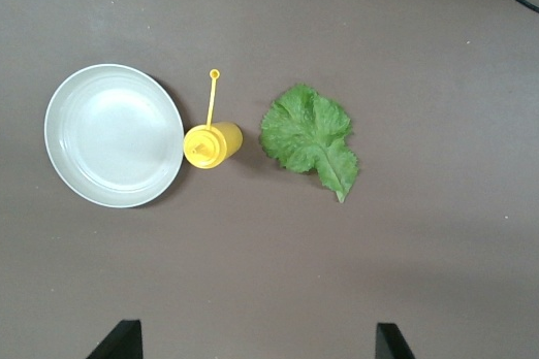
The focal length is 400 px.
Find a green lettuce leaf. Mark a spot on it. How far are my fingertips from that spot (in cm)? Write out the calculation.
Where the fingertips would meet: pixel (262, 331), depth ≈ 16.4 cm
Green lettuce leaf: pixel (305, 127), depth ≈ 54.8 cm
Forward = object depth - fingertip depth = 54.8 - 16.4 = 38.4 cm
Right of the fingertips ≈ 3.3 cm
Down from the fingertips ≈ -14.1 cm
Distance = √(forward² + right² + down²) = √(38.4² + 3.3² + (-14.1)²) = 41.0 cm
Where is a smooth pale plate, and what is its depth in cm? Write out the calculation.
Position in the image: (113, 122)
Edges: (114, 64), (114, 206)
Size in the image = 206 - 64 = 142 px
Physical size ≈ 19.8 cm
Distance = focal length × physical size / size in the image = 400 × 19.8 / 142 = 55.8 cm
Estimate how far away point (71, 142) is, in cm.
56.8
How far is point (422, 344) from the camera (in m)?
0.61
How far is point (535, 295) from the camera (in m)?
0.59
